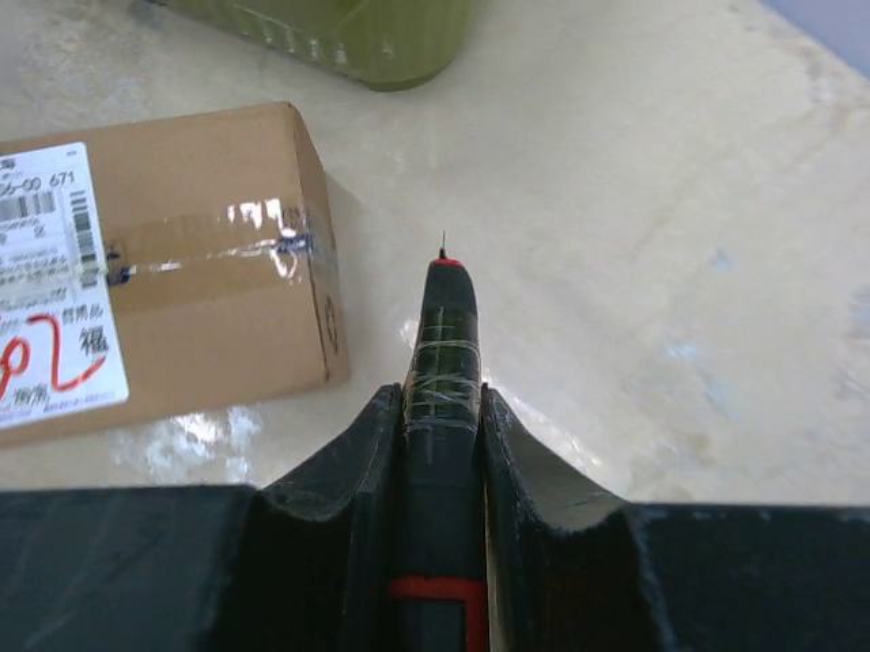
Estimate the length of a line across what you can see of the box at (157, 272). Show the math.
Real span ≈ 14.4 cm
Edges: (136, 124), (177, 413)
Apparent span = √((177 − 136)² + (413 − 124)²) = 292 px
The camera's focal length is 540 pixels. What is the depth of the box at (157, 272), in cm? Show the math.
Depth = focal length × real span / apparent span = 540 × 14.4 / 292 = 26.6 cm
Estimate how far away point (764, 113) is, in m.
0.380
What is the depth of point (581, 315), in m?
0.362
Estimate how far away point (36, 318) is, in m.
0.252
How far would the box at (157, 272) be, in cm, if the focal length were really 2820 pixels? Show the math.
Depth = focal length × real span / apparent span = 2820 × 14.4 / 292 = 139.1 cm
